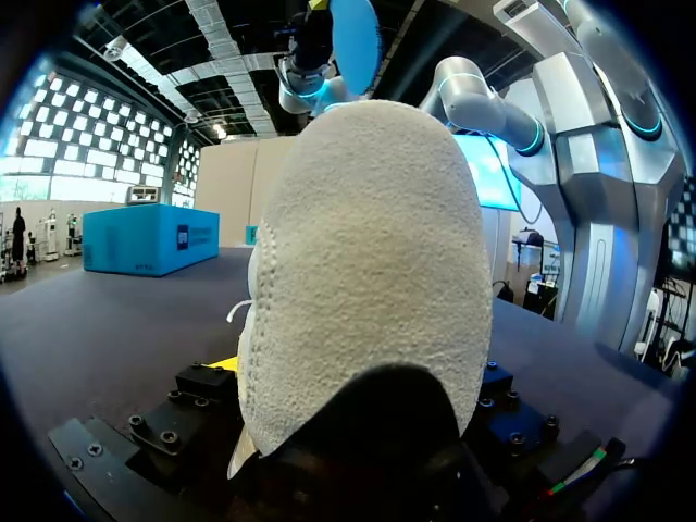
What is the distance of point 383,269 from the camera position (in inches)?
1.91

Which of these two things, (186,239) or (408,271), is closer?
(408,271)

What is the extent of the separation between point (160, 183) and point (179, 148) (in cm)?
129.5

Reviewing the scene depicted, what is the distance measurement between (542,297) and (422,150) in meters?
2.583

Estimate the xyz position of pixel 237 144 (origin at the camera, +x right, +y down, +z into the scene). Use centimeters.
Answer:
(-127.0, -143.4, 220.4)

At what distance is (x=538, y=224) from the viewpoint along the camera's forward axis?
7.270 ft

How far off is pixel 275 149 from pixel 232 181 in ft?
2.000

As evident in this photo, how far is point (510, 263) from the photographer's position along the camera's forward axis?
7.607ft

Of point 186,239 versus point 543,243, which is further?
point 543,243

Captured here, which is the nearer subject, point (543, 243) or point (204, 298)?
point (204, 298)

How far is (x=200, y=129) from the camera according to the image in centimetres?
517.3

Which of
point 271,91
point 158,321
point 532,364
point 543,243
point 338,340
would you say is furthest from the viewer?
point 271,91

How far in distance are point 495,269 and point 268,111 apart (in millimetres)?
6202

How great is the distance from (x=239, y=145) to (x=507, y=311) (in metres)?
2.846

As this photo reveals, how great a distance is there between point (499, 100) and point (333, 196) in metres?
0.581

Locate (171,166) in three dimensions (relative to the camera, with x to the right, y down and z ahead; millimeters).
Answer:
(-4979, -2837, 4685)

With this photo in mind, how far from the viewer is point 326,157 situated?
0.052 m

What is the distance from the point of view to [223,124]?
5312 mm

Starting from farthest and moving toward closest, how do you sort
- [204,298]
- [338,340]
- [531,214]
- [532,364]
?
1. [531,214]
2. [204,298]
3. [532,364]
4. [338,340]

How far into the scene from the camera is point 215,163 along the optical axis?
7.282 ft

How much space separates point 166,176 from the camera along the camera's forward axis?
4593 millimetres

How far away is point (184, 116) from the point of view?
175.94 inches

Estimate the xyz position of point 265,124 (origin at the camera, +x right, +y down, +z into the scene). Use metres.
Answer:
(-2.294, -4.064, 5.390)
